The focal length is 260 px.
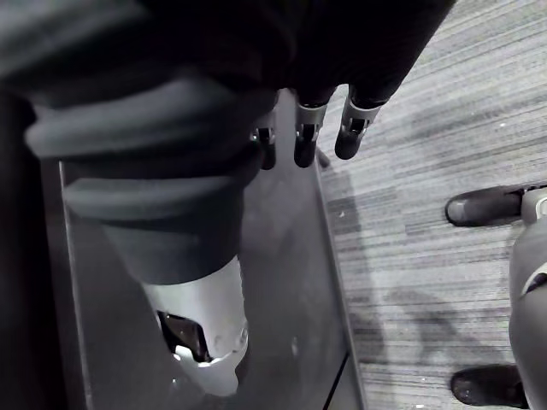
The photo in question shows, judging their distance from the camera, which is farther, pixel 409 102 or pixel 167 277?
pixel 409 102

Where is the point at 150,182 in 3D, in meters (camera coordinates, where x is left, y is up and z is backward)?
(0.023, 0.006, -0.052)

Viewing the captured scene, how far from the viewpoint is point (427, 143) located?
567mm

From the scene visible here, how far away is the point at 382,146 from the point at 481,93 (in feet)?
0.675

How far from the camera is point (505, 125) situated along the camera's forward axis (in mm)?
504

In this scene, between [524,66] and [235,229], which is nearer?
[235,229]

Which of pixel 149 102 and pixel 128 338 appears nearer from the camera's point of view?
pixel 149 102

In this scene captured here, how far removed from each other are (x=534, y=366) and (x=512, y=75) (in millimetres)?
598

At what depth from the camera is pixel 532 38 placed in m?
0.482

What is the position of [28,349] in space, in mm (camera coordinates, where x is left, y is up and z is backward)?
(78, -45, -84)

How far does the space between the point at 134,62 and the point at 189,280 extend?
4.6 centimetres

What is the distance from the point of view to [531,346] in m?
0.157

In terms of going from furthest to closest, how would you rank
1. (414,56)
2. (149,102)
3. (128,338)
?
(128,338) > (414,56) > (149,102)

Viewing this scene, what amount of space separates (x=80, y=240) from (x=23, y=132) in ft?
0.143

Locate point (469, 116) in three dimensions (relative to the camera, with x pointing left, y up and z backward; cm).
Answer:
(-42.1, 20.1, -53.2)

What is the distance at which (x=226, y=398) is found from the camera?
0.158 meters

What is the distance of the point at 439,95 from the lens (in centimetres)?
55.7

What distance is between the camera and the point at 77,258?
0.103 meters

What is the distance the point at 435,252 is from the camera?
0.559 metres

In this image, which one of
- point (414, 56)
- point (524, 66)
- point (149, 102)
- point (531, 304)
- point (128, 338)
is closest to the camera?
point (149, 102)

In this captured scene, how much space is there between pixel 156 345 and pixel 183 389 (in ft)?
0.094

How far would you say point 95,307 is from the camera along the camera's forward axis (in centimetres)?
10.6

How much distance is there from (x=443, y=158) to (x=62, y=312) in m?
0.663
